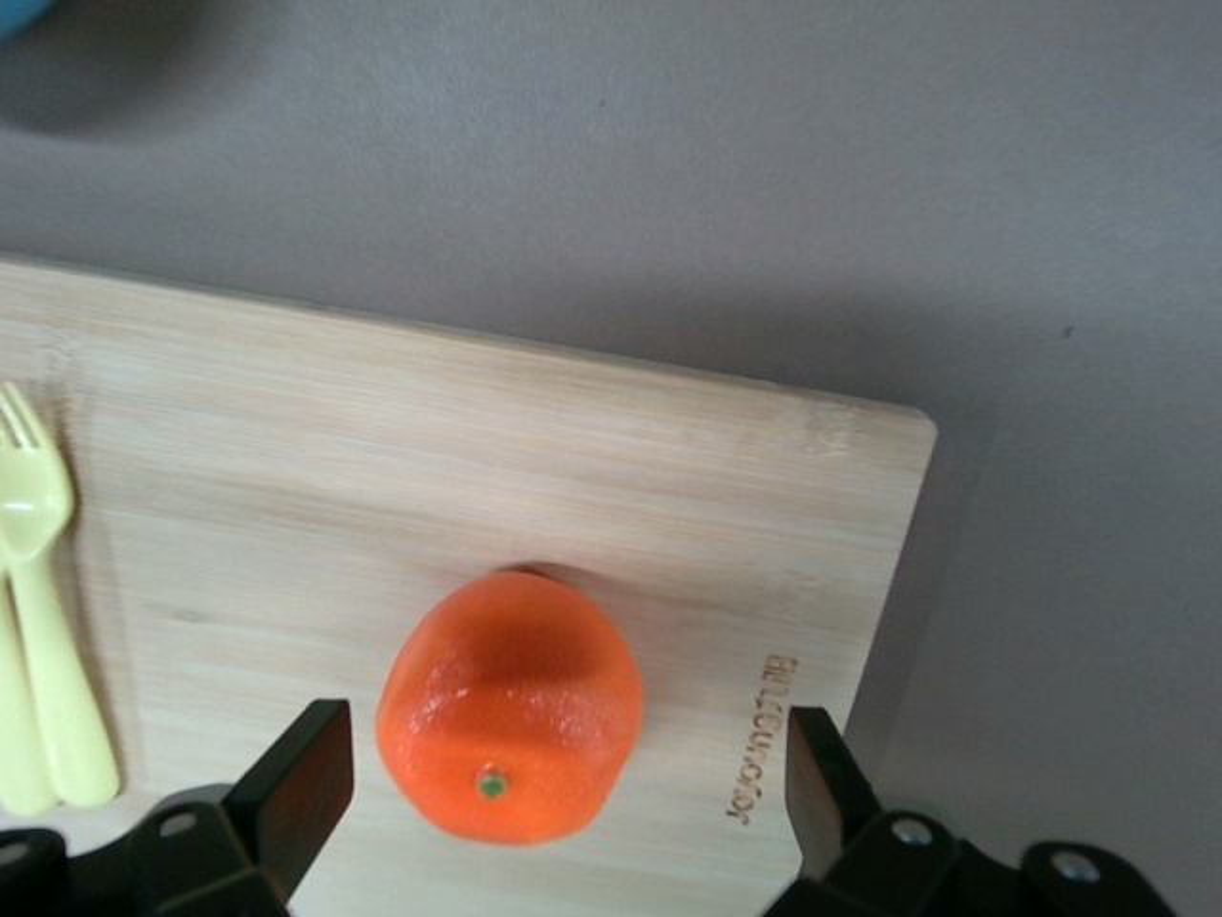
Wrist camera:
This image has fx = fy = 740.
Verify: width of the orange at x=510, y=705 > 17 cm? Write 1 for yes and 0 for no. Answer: 0
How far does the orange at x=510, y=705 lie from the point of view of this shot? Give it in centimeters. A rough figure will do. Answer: 19 cm.
